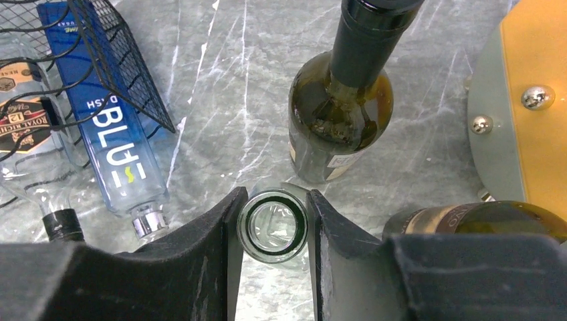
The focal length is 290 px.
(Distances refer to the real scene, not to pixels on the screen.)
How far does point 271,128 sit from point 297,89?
196 mm

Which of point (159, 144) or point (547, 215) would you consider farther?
point (159, 144)

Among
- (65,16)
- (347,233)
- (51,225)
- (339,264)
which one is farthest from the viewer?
(65,16)

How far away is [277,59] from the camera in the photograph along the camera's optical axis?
418 millimetres

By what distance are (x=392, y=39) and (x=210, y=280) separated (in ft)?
0.370

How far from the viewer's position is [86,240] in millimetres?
367

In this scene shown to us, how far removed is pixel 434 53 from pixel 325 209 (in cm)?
40.4

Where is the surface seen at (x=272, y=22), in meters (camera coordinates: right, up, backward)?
(-0.024, 0.203, -0.430)

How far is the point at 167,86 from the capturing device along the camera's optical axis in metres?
0.410

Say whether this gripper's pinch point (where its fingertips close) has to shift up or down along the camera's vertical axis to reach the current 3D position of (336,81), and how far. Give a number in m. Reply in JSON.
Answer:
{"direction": "up", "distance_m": 0.063}

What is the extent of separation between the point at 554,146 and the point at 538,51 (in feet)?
0.294

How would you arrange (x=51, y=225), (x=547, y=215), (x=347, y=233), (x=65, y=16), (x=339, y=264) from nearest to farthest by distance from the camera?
(x=339, y=264) < (x=347, y=233) < (x=547, y=215) < (x=51, y=225) < (x=65, y=16)

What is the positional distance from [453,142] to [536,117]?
12.4 centimetres

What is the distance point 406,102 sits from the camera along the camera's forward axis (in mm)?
402

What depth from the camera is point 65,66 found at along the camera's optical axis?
32.9 cm

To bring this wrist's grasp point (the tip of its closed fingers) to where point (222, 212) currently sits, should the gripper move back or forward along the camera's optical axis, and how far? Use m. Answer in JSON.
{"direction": "back", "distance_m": 0.043}

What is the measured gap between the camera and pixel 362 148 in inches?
7.98

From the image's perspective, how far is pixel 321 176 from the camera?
301mm

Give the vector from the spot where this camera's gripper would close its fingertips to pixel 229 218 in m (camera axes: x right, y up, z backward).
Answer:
(-0.016, -0.003, 0.043)

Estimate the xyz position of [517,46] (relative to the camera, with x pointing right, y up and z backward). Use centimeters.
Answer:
(23.0, 11.3, -28.9)

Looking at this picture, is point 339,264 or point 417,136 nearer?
point 339,264

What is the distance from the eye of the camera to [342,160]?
0.732 feet

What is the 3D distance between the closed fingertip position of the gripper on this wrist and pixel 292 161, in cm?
20.0

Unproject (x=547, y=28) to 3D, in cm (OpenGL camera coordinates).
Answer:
(23.1, 11.6, -25.6)

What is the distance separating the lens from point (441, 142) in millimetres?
389

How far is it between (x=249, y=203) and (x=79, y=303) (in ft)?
0.302

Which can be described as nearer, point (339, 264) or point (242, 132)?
point (339, 264)
